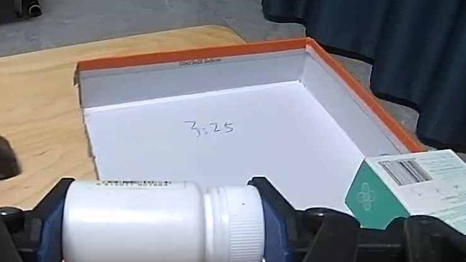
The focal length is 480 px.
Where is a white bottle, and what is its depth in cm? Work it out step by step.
Location: (141, 242)
Endpoints: (62, 232), (264, 235)
Apparent size = sqrt((264 - 62)^2 + (235 - 232)^2) = 202 px
Physical size: about 5.3 cm
Distance from the camera = focal length * physical size / apparent size = 480 * 5.3 / 202 = 12.6 cm
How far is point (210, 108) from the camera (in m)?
0.396
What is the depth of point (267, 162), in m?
0.345
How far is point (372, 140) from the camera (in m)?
0.348
